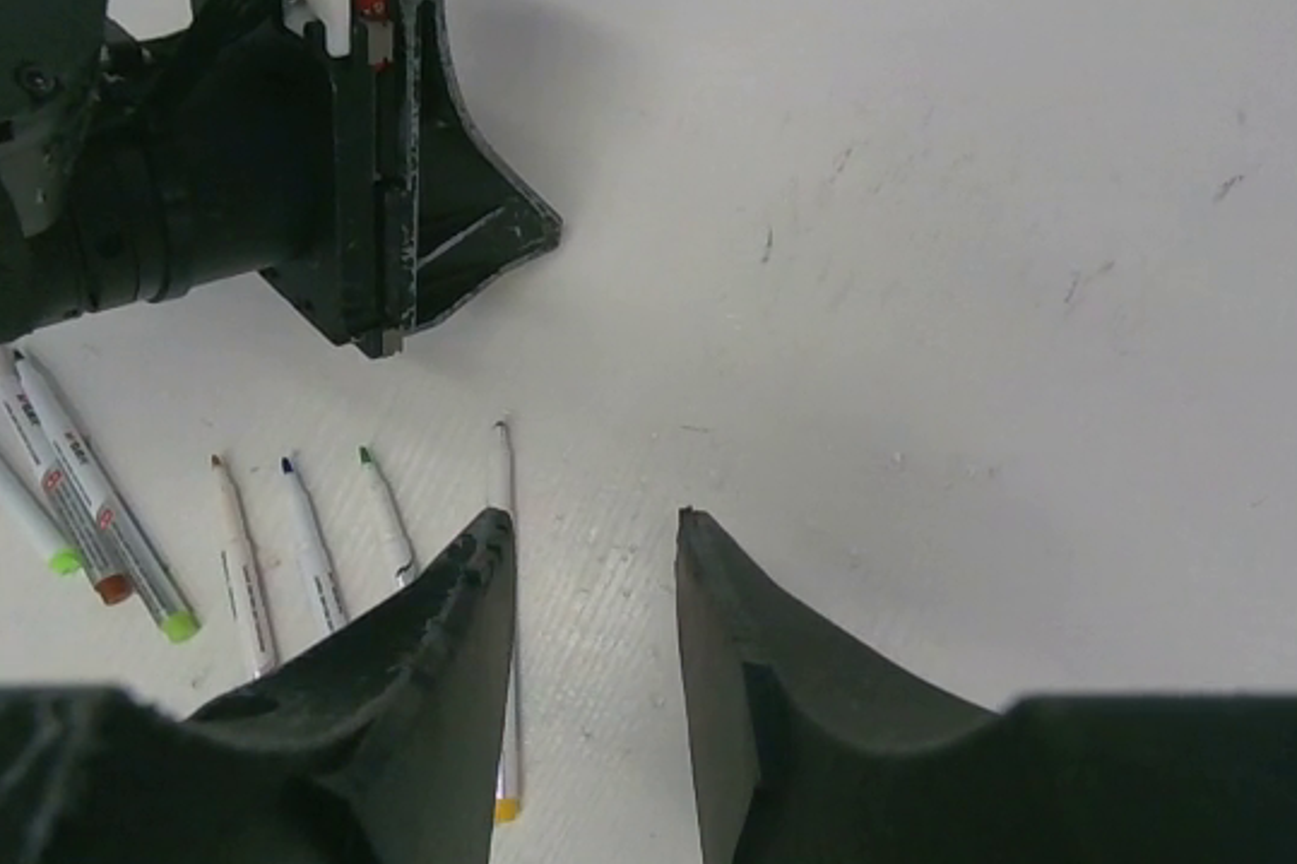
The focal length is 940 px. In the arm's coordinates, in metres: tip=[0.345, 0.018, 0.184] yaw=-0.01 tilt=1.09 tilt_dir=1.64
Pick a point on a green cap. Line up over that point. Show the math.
Green cap: pixel (176, 629)
Going straight down, the gripper lands at: (676, 573)
Offset right in the picture ≈ -0.174 m
Offset up in the picture ≈ -0.020 m
Picture right, in the arm's axes = (cos(yaw), sin(yaw)) = (cos(-0.01), sin(-0.01)) = (1.000, -0.010)
Picture up, in the arm's axes = (-sin(yaw), cos(yaw)) = (0.010, 1.000)
Move = offset right × picture right + offset up × picture up = -0.174 × (1.000, -0.010) + (-0.020) × (0.010, 1.000) = (-0.174, -0.018) m
New position = tip + move = (0.345, 0.018) + (-0.174, -0.018) = (0.171, 0.000) m
Distance to move = √((-0.174)² + (-0.018)²) = 0.175 m
Lined up to begin with (within 0.02 m)? 0.175 ≥ 0.02, so no
